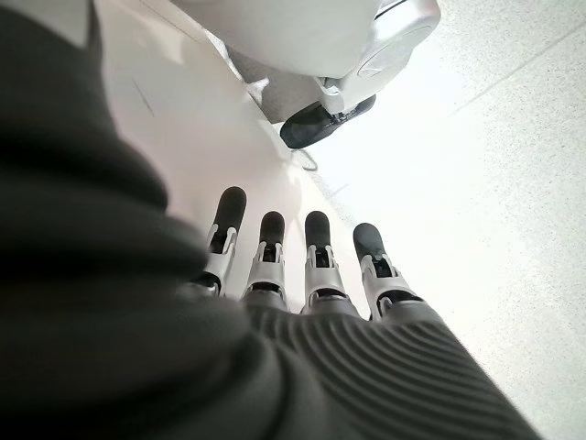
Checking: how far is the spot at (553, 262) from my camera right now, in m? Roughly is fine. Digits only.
0.46
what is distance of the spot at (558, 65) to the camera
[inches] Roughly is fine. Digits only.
16
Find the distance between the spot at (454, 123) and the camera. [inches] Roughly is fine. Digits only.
17
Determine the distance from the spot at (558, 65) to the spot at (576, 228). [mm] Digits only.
261
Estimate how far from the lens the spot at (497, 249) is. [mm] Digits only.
472
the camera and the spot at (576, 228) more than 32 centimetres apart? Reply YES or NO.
YES.
